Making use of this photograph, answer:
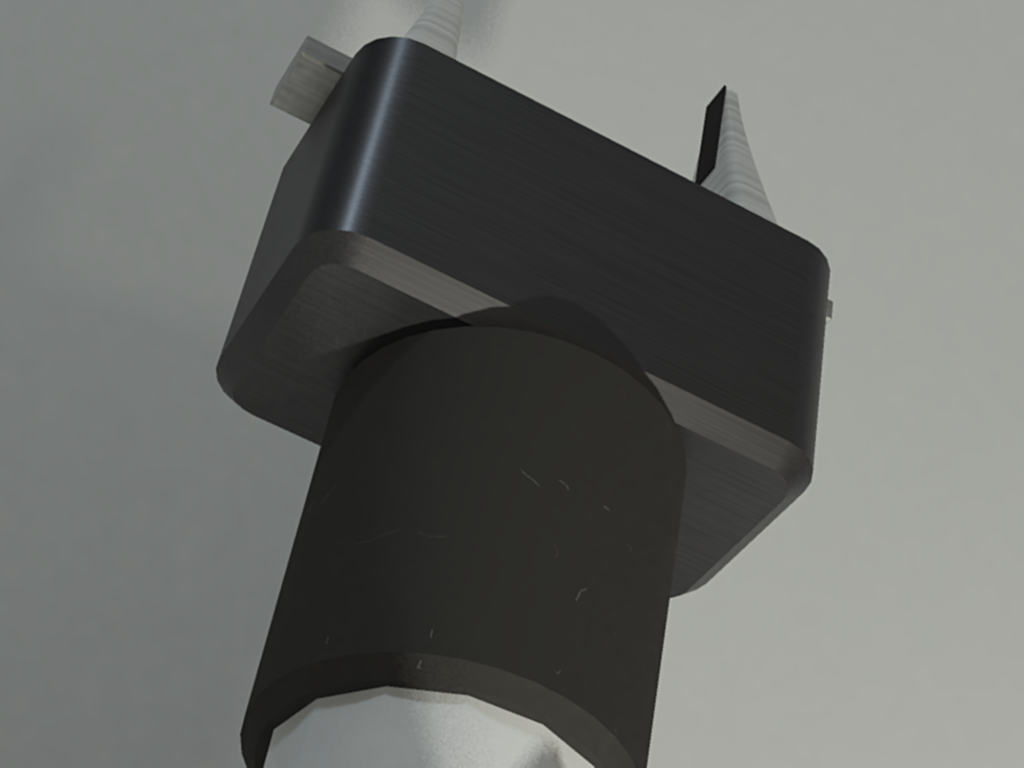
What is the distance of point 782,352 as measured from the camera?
0.421 metres

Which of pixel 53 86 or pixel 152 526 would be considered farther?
pixel 53 86

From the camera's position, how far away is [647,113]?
680 millimetres

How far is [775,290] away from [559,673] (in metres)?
0.113

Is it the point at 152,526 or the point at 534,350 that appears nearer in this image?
the point at 534,350

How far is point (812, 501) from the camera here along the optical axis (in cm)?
58.4

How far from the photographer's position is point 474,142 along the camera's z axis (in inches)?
16.28

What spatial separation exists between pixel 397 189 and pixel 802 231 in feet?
0.888

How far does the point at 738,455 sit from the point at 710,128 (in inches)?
4.38

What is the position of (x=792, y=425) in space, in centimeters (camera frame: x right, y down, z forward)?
(5.1, 0.8, 41.1)

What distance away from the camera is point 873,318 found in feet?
2.051

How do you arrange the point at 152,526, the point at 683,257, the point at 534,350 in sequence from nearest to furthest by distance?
the point at 534,350, the point at 683,257, the point at 152,526

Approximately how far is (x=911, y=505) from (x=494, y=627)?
0.260 m

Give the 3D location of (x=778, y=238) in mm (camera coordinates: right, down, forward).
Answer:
(52, -28, 439)

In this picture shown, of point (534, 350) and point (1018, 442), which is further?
point (1018, 442)

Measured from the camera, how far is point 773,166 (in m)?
0.664

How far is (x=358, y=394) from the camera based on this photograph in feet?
1.287

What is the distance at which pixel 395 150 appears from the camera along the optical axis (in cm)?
40.2

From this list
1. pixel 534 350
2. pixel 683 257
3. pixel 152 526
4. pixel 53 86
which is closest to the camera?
pixel 534 350

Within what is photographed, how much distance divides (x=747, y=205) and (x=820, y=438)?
15.0 cm

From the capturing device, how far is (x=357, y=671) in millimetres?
344

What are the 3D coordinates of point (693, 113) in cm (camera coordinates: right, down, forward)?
(5.4, -8.1, 68.0)

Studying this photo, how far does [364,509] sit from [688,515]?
3.09 inches
